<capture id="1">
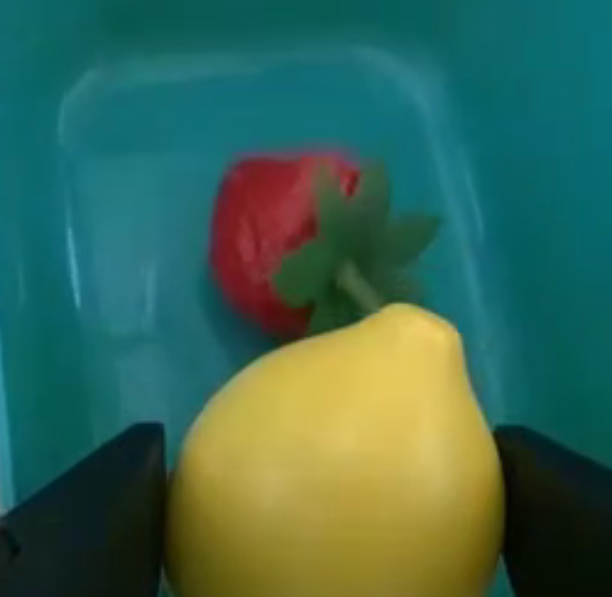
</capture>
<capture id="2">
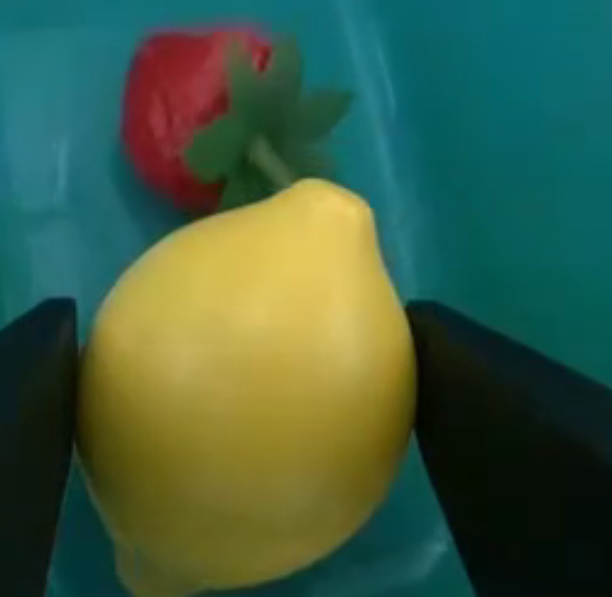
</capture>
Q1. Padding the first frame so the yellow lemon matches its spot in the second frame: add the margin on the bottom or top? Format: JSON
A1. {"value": "bottom"}

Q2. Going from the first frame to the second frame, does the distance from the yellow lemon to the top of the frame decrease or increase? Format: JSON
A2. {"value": "decrease"}

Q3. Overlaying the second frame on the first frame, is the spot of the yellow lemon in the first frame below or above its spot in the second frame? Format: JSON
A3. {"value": "below"}

